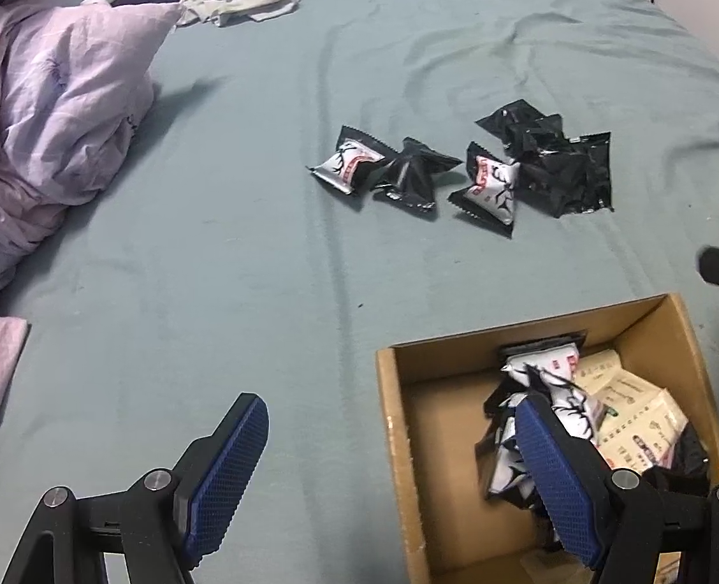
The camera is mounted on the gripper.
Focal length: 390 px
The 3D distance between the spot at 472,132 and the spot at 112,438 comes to 41.2 cm.
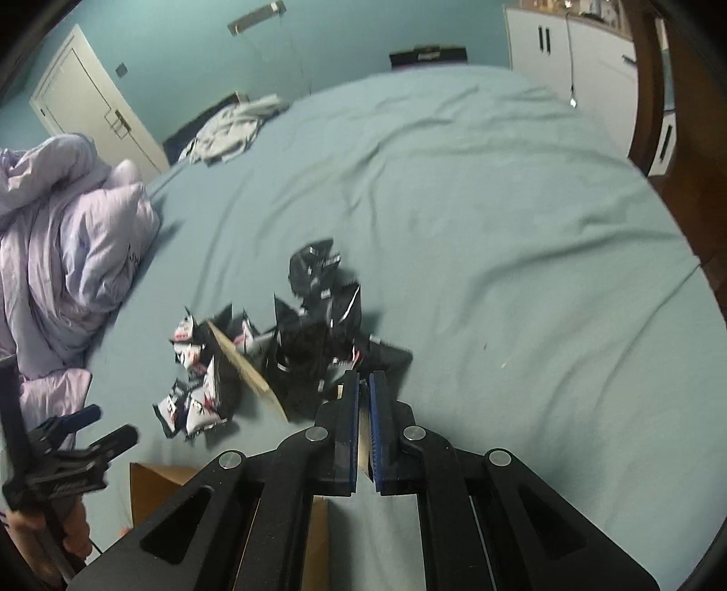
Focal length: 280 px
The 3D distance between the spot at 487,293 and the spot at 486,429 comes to 11.9 cm.
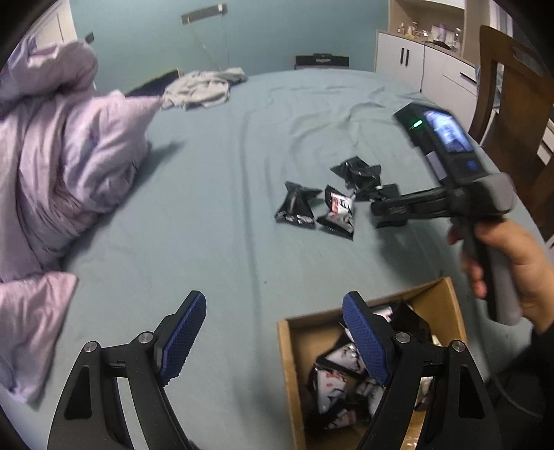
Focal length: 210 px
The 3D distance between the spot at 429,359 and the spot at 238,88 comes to 84.2 cm.
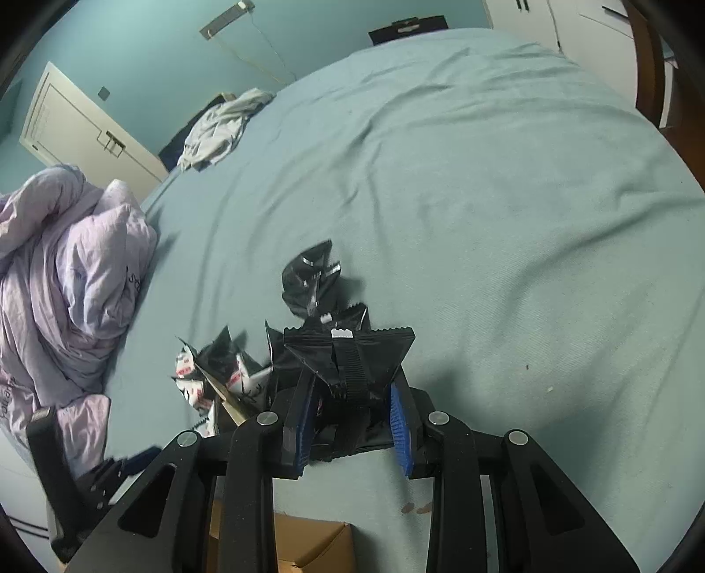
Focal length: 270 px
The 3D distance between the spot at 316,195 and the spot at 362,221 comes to 8.2 cm.
